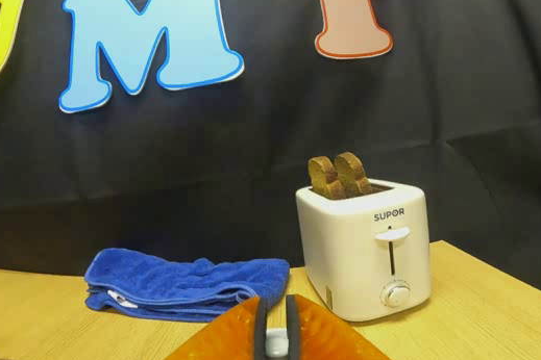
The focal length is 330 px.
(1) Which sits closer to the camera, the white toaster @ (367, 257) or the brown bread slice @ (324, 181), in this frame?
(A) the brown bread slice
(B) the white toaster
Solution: (B)
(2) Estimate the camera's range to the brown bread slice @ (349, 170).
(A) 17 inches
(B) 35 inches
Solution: (A)
